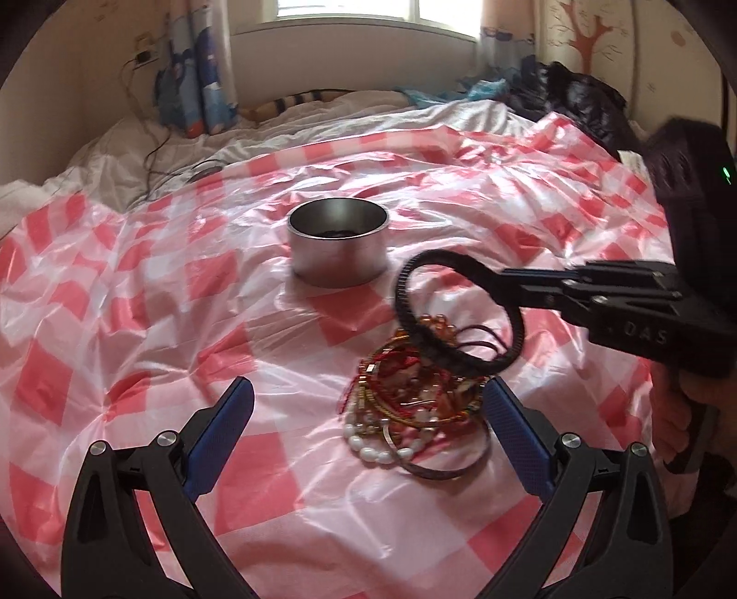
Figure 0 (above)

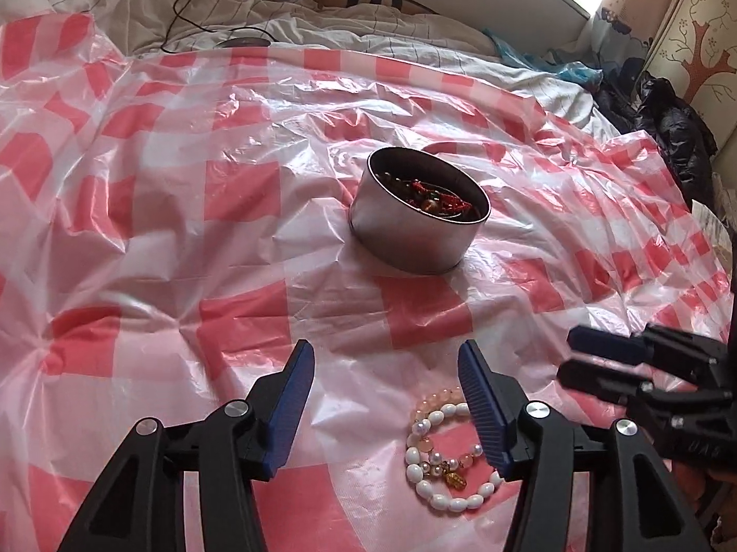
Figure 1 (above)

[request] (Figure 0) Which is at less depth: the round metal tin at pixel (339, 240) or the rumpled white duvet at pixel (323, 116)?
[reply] round metal tin
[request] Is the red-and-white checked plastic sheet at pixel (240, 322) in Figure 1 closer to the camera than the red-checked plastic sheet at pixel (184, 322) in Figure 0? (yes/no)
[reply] yes
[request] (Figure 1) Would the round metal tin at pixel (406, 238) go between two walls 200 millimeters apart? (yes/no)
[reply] yes
